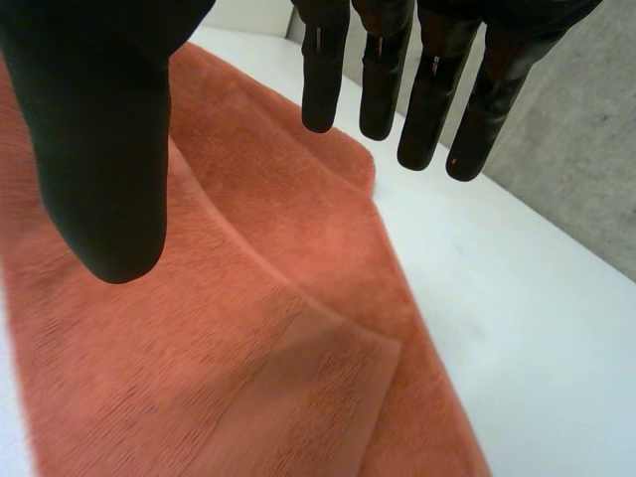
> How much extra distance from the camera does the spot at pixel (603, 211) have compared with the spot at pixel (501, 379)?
22.1 cm
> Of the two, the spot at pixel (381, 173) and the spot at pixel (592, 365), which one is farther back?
the spot at pixel (381, 173)
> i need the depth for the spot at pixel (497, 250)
46.5 cm
